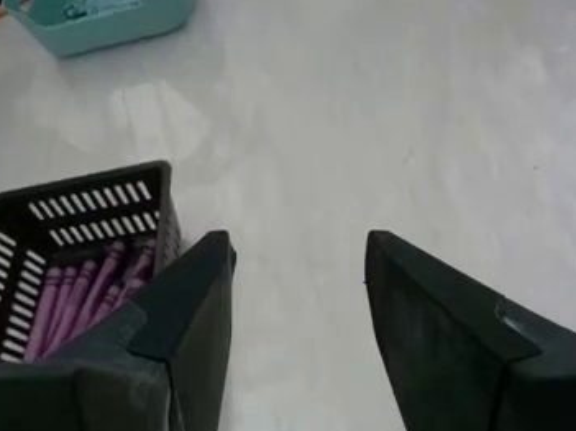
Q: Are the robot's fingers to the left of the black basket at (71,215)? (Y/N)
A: N
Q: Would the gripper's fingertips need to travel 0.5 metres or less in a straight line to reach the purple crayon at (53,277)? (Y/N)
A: Y
